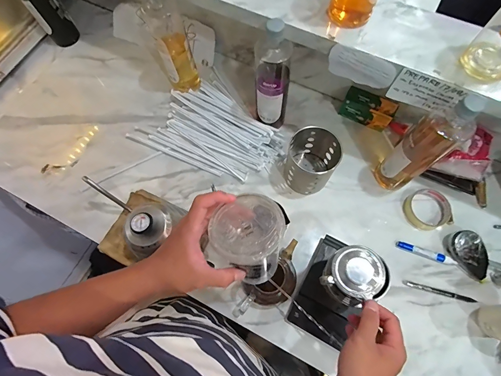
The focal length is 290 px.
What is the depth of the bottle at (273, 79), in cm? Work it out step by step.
Edges: (277, 17), (265, 124)
True span across the view ~ 21.8 cm
Span in pixels = sqrt((277 - 265)**2 + (124 - 17)**2) = 108 px
Depth = focal length * true span / span in pixels = 290 * 21.8 / 108 = 58.5 cm
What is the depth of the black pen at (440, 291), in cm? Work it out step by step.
Edges: (402, 281), (477, 302)
True span across the view ~ 15.4 cm
Span in pixels = sqrt((477 - 402)**2 + (302 - 281)**2) = 78 px
Depth = focal length * true span / span in pixels = 290 * 15.4 / 78 = 57.3 cm
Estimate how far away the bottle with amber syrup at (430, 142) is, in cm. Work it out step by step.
Edges: (375, 178), (486, 99)
True span across the view ~ 25.1 cm
Span in pixels = sqrt((486 - 375)**2 + (178 - 99)**2) = 136 px
Depth = focal length * true span / span in pixels = 290 * 25.1 / 136 = 53.5 cm
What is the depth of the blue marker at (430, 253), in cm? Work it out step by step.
Edges: (395, 243), (457, 263)
True span across the view ~ 13.3 cm
Span in pixels = sqrt((457 - 395)**2 + (263 - 243)**2) = 65 px
Depth = focal length * true span / span in pixels = 290 * 13.3 / 65 = 59.3 cm
